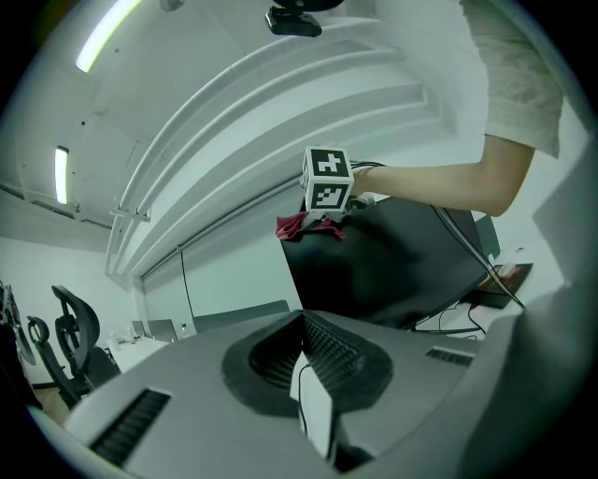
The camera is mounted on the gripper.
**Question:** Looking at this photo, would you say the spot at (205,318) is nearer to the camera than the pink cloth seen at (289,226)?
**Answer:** no

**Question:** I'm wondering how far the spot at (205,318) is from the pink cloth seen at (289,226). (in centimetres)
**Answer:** 94.7 centimetres

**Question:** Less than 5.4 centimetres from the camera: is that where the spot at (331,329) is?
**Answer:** no

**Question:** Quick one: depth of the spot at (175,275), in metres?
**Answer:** 1.337 metres

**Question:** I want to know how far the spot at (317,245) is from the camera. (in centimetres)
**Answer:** 35.7 centimetres

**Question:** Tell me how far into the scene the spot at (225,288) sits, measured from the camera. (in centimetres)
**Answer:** 106.8 centimetres

